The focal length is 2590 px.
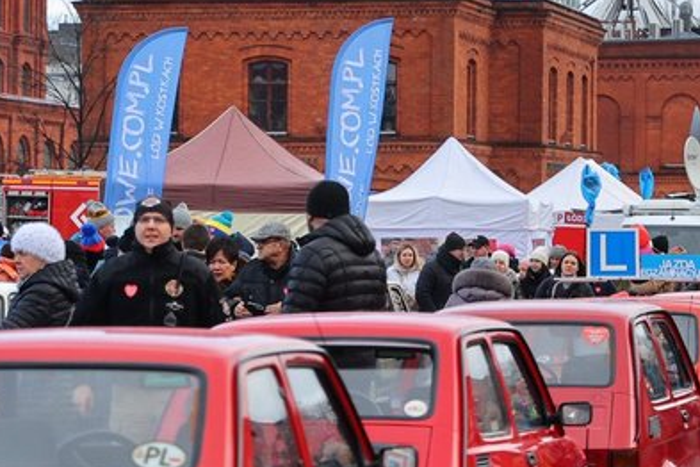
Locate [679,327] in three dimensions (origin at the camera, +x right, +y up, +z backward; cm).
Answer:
(212, -60, -1688)

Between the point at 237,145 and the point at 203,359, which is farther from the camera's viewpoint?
the point at 237,145

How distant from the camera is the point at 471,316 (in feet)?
40.1

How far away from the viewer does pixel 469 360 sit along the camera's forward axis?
35.6 feet

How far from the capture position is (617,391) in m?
13.6

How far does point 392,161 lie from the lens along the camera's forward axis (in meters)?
69.2

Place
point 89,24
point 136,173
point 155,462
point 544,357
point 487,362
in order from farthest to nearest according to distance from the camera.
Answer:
point 89,24 → point 136,173 → point 544,357 → point 487,362 → point 155,462

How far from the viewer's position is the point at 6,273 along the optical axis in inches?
923

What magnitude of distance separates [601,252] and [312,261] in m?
12.4

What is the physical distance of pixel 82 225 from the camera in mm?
18244

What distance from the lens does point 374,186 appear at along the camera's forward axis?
225 ft

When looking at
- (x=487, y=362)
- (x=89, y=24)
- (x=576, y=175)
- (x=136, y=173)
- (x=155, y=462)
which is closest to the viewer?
(x=155, y=462)

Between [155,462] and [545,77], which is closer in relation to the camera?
[155,462]

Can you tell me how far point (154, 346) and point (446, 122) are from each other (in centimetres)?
6079

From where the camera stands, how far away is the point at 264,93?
69.1 m

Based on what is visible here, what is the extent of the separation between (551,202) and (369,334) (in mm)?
33183

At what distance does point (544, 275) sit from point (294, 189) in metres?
10.1

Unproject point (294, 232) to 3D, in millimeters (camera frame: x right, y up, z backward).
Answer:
(-941, 15, -44126)

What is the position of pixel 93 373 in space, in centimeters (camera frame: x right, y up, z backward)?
(-80, -44, -807)

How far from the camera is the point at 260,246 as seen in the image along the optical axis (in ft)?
56.5

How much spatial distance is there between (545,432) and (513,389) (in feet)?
1.06

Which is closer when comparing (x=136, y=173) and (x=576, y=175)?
(x=136, y=173)

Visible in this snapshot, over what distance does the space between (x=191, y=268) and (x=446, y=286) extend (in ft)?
30.0
